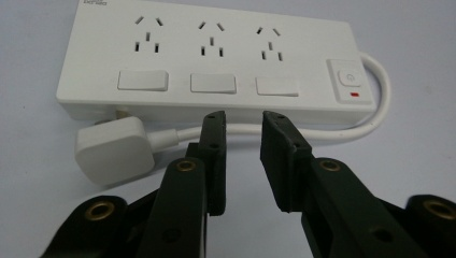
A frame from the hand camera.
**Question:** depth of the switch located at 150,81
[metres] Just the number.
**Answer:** 0.146

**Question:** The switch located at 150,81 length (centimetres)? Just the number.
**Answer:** 2.9

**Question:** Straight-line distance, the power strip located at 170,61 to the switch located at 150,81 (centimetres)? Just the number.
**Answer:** 2.0

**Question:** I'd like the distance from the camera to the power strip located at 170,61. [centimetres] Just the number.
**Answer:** 15.4

